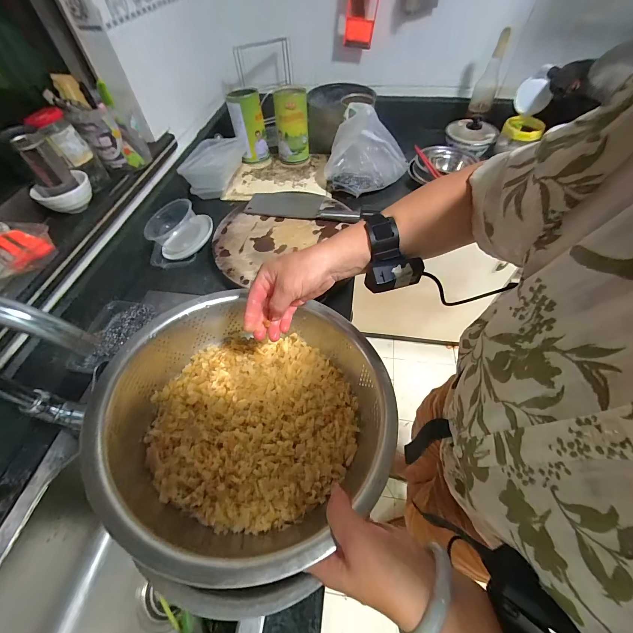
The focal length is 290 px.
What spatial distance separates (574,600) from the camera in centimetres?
19.1

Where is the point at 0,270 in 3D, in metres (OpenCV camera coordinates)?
(-0.497, -0.072, 0.458)

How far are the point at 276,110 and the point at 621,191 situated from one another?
90.8 centimetres

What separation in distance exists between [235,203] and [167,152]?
0.217 metres

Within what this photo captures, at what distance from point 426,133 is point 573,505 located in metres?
1.392

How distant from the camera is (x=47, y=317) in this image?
256 mm

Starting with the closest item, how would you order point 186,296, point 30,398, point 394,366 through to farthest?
point 30,398 < point 186,296 < point 394,366

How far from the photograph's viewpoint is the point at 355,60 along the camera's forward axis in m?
1.109

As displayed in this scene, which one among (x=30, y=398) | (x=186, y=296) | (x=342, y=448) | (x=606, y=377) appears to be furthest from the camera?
(x=186, y=296)

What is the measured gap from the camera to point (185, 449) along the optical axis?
0.340 meters

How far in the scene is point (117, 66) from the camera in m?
0.621

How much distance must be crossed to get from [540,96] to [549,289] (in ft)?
3.688

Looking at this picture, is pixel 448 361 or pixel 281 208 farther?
pixel 448 361

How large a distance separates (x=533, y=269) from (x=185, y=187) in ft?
2.986

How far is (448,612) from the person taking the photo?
219mm

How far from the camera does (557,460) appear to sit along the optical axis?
0.208 meters

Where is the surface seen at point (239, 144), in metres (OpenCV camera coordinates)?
(-0.247, -0.550, 0.933)

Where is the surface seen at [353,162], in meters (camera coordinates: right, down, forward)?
(0.115, -0.475, 0.900)

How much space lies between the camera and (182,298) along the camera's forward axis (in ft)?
2.258

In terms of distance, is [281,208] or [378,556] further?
[281,208]

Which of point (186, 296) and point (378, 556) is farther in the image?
point (186, 296)

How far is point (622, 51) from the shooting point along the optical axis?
84.1 cm

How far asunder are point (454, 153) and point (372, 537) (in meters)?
1.097
